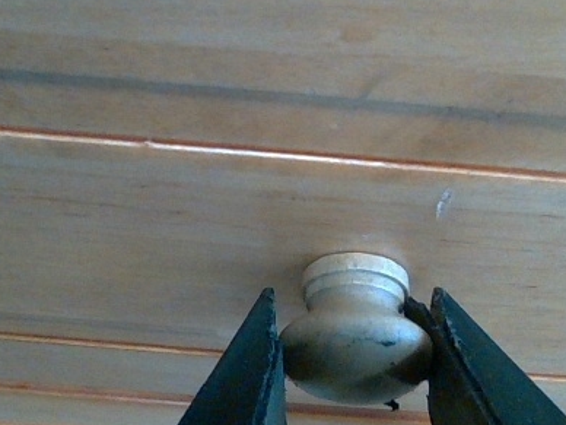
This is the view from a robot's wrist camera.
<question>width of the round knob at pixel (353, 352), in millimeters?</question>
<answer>20 millimeters</answer>
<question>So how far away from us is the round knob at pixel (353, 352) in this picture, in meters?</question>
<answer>0.083 meters</answer>
